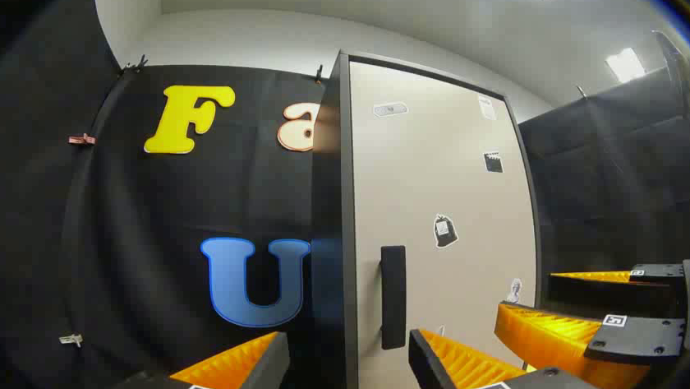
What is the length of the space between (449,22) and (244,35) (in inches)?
54.50

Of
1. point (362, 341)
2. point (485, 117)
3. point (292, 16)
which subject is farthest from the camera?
point (292, 16)

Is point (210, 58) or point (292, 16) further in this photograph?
point (292, 16)

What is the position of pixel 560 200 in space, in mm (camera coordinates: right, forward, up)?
(997, 918, -12)

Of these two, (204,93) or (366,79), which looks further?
(204,93)

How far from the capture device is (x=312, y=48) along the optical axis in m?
1.199

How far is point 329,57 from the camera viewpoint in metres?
1.211

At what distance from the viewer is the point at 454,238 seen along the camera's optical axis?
361mm

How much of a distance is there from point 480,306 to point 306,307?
498 mm

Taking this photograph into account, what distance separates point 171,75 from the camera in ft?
2.489

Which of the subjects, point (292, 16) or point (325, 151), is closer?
point (325, 151)

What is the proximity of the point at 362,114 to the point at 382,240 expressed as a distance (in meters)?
0.209

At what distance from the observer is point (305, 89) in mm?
951

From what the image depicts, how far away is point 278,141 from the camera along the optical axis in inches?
32.67

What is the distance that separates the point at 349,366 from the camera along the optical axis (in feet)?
0.885

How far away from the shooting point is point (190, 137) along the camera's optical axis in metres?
0.715

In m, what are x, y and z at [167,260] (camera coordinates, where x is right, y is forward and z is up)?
(-0.493, 0.586, -0.198)

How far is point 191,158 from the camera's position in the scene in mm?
699

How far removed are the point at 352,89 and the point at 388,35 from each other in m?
1.535

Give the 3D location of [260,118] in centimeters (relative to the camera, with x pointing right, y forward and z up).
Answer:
(-28.5, 83.2, 29.8)

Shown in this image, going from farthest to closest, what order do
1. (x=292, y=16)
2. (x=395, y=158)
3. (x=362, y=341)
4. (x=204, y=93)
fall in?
1. (x=292, y=16)
2. (x=204, y=93)
3. (x=395, y=158)
4. (x=362, y=341)

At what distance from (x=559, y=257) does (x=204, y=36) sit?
7.029 ft

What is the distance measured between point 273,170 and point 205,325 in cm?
56.2
